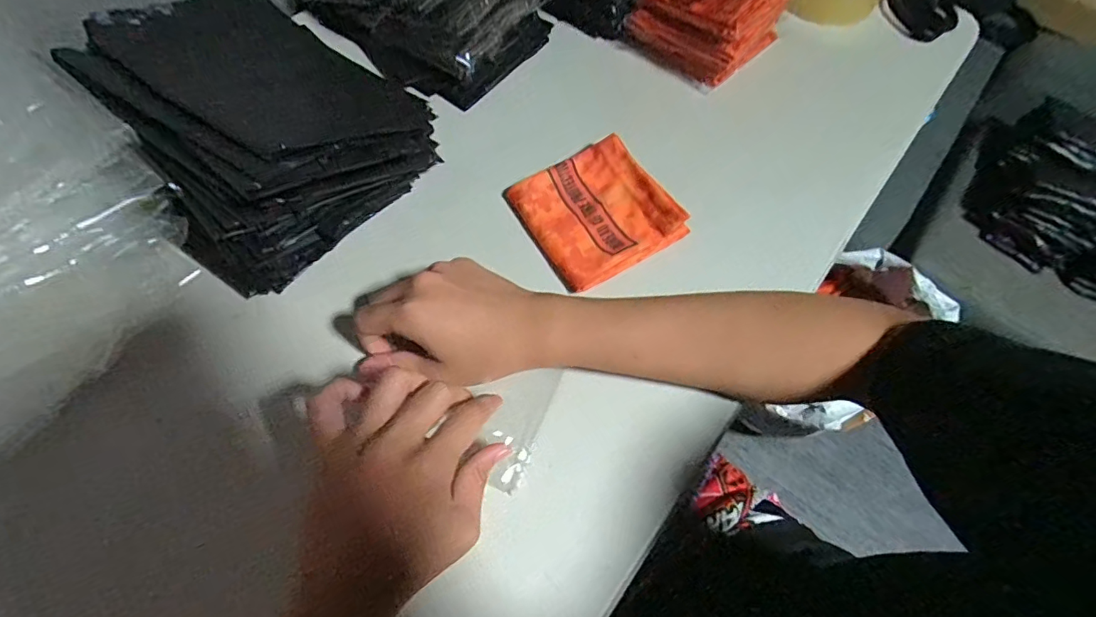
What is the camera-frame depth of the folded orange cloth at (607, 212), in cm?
43.7
